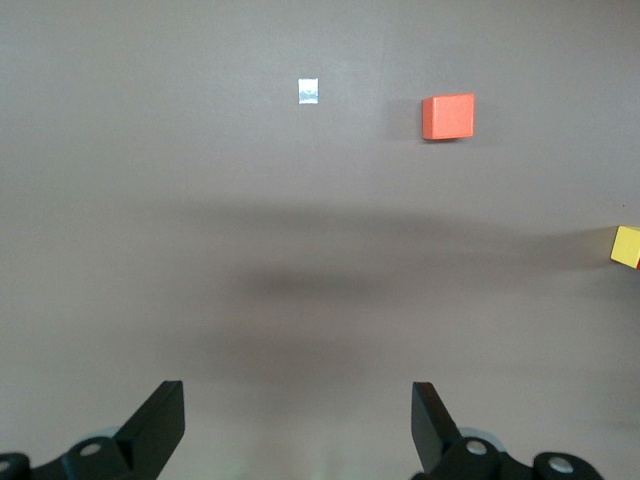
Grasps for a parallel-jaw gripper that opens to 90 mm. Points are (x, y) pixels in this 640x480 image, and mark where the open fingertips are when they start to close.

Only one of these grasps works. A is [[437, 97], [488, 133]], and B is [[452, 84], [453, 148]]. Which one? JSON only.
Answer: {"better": "B", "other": "finger_hits_object"}

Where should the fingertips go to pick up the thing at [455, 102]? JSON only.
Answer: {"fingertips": [[441, 150], [448, 83]]}

